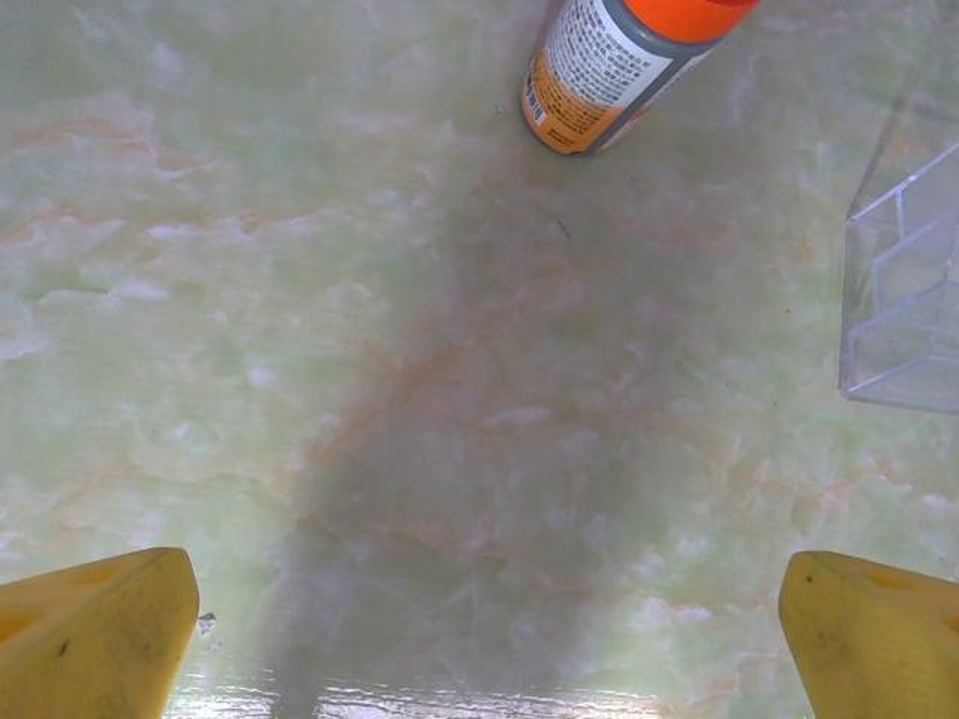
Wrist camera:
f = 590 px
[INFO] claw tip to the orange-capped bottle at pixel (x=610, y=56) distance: 174 millimeters
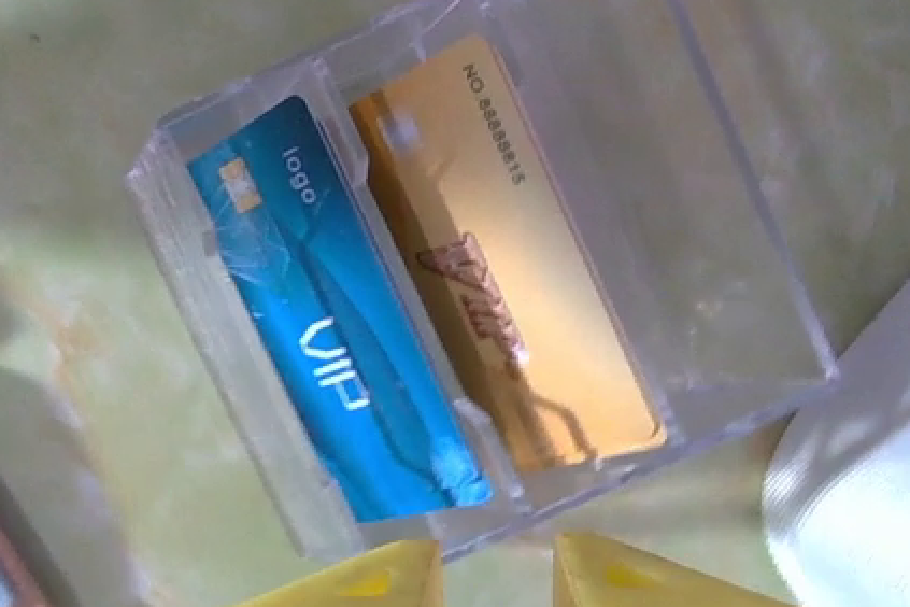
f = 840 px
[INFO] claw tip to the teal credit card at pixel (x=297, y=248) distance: 99 millimeters
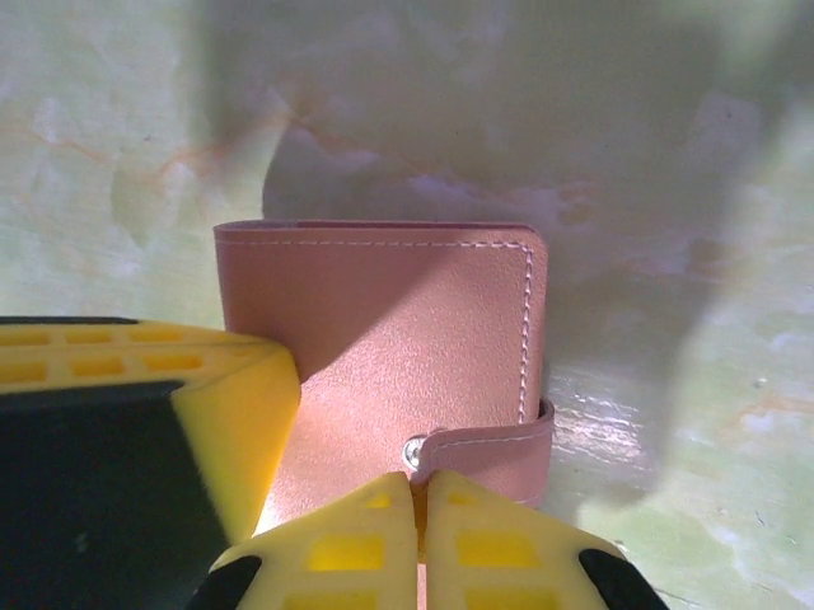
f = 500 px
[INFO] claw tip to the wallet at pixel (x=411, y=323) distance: 36 millimeters
